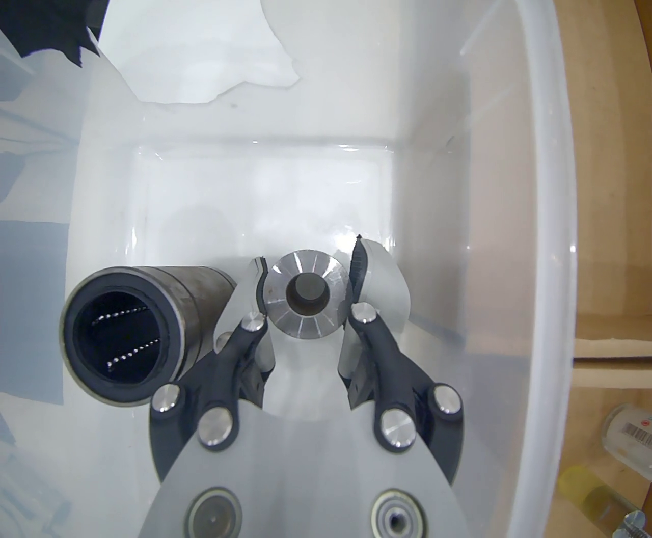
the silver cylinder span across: 1.5 inches
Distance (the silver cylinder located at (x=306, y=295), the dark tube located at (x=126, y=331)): 3.4 inches
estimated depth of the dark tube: 4.3 inches
